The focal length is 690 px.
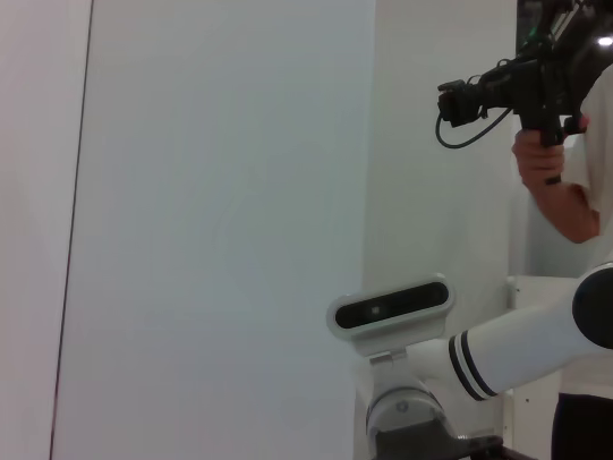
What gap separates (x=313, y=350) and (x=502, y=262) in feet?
3.194

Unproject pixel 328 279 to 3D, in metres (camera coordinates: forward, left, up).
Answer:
(0.931, -0.029, -0.067)

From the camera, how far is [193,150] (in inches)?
36.31

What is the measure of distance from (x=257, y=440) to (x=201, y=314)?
177 mm

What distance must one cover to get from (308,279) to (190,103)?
284 millimetres

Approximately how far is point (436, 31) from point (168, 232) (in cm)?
117.7

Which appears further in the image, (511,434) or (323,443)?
(511,434)

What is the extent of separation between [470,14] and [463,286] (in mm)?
725

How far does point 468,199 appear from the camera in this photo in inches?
69.37

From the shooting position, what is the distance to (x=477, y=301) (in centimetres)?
173.7

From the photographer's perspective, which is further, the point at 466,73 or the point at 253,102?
the point at 466,73

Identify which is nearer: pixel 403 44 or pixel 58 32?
pixel 58 32

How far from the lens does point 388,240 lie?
5.670 ft

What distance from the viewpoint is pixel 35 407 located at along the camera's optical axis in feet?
2.688

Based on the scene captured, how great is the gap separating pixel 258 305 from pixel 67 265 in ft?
0.814

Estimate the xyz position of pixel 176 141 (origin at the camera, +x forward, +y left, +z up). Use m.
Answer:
(0.920, 0.174, 0.119)

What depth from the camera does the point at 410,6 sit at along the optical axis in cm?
182.3

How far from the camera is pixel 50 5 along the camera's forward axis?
2.670ft

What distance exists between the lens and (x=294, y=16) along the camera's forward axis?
955 millimetres

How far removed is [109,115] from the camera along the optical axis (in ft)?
2.986

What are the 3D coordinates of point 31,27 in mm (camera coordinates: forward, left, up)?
(777, 307, 226)
